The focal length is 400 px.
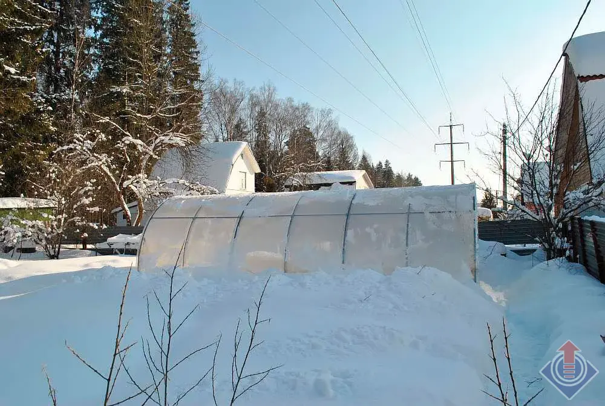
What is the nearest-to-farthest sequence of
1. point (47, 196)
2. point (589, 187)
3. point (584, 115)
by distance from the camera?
point (589, 187)
point (584, 115)
point (47, 196)

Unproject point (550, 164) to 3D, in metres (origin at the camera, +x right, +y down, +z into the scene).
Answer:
(5.81, -0.89, 9.27)

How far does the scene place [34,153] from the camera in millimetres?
19141

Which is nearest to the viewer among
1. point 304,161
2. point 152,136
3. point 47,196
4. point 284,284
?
point 284,284

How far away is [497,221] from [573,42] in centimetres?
730

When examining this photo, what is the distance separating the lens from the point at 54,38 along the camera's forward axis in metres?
23.2

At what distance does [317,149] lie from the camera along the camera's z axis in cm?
4856

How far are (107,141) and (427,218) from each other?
61.4 ft

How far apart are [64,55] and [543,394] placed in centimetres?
2695

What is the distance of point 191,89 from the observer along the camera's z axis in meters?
23.2

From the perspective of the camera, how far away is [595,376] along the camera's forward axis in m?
3.42

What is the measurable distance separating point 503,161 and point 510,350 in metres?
8.07

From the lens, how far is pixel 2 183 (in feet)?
61.6

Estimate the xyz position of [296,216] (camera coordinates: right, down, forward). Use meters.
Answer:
(-0.14, 0.29, 8.76)

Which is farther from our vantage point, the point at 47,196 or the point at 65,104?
the point at 65,104

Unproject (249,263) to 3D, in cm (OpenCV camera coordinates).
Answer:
(-114, 130, 855)

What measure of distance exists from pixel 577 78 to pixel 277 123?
31.6m

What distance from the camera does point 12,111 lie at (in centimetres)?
1800

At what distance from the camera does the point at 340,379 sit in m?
3.56

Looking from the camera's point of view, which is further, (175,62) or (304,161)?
(304,161)

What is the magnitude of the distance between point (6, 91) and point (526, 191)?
2051 centimetres

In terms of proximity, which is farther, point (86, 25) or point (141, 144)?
point (86, 25)

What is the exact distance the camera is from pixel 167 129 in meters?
22.7
